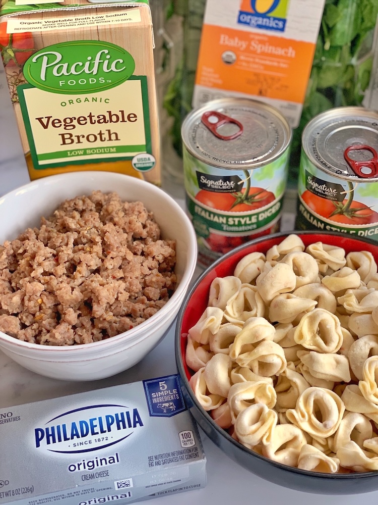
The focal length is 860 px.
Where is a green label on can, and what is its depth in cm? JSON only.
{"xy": [232, 203], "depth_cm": 58.2}
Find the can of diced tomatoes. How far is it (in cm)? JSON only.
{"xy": [234, 172], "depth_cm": 56.4}
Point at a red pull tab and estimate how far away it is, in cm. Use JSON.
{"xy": [218, 121], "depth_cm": 59.9}
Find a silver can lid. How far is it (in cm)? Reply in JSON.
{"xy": [236, 133], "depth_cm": 59.1}
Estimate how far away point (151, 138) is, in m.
0.586
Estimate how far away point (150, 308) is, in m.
0.533
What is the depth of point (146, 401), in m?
0.528
